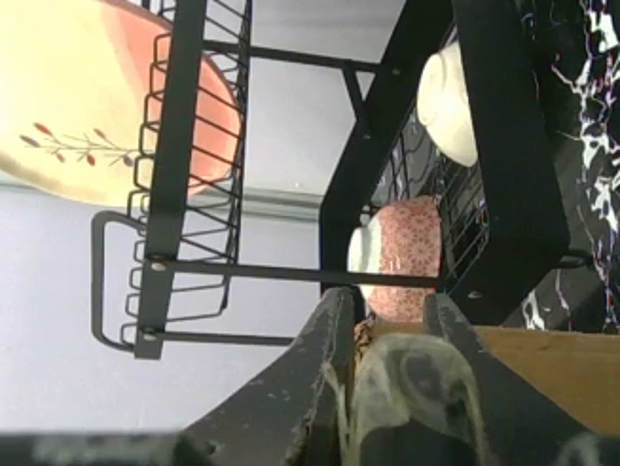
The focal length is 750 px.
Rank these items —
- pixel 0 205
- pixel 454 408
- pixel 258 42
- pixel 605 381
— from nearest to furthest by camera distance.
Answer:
pixel 454 408, pixel 605 381, pixel 258 42, pixel 0 205

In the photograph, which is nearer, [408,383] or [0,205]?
[408,383]

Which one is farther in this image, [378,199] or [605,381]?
[378,199]

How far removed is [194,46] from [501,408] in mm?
376

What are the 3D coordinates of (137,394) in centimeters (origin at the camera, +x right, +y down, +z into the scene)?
(-19.1, 18.2, 86.7)

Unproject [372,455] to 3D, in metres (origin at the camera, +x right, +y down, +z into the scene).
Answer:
(0.007, 0.023, 0.076)

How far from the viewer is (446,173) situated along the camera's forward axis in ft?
2.187

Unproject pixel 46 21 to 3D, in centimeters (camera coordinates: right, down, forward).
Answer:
(-15.4, -12.5, 45.5)

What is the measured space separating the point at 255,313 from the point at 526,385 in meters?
0.847

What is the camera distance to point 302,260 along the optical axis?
0.976 m

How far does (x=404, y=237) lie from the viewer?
59.2 centimetres

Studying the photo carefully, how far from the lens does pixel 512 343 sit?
21.0 cm

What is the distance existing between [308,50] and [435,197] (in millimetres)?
195

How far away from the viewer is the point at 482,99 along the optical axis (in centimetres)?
44.5

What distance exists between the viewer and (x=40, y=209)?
940mm

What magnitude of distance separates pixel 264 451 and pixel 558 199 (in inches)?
14.79

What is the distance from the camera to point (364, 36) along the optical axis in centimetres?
70.4

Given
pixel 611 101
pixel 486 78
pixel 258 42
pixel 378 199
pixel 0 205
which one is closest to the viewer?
pixel 611 101

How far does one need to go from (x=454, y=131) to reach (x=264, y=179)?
468 mm

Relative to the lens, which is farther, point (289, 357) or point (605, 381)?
point (605, 381)

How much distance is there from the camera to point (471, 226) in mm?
596

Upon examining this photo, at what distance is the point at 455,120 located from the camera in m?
0.511

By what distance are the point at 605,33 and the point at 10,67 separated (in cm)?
37.3
